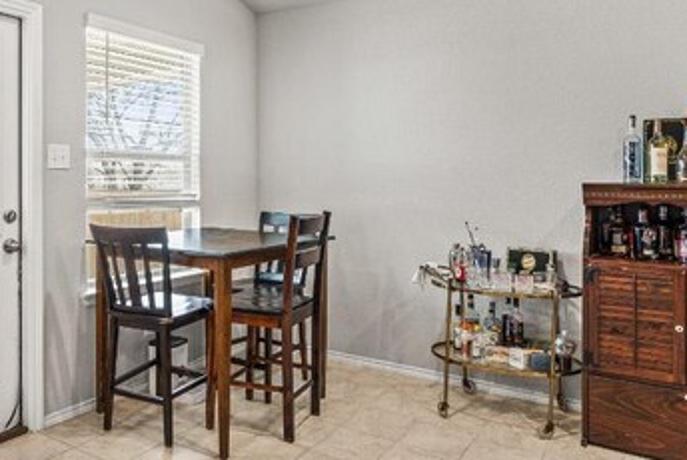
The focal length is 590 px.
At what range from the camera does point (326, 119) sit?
4080 mm

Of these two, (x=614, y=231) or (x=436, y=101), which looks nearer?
(x=614, y=231)

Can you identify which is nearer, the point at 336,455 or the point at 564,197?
the point at 336,455

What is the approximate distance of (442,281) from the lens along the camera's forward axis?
10.8ft

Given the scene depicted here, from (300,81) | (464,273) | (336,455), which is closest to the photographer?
(336,455)

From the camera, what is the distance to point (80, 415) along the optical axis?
120 inches

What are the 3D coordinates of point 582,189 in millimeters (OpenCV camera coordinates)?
(1188, -220, 3124)

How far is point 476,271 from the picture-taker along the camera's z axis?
3.37 meters

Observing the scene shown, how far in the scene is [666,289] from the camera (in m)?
2.81

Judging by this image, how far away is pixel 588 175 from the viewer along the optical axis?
3.30 meters

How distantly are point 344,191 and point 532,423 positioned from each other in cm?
177

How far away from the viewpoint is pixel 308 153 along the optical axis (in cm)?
417

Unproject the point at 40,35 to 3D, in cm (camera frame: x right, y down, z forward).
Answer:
(-148, -95, 270)

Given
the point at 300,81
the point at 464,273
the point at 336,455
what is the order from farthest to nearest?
the point at 300,81
the point at 464,273
the point at 336,455

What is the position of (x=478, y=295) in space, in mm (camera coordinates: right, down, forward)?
(727, 345, 3405)

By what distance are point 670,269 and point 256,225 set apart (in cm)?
263

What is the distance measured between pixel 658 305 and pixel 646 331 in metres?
0.13

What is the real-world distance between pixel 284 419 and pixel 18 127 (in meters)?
1.89

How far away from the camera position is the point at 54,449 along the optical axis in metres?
2.68

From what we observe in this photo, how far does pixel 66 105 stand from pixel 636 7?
9.80ft

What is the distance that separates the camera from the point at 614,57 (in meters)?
3.21

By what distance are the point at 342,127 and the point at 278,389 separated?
1910 millimetres
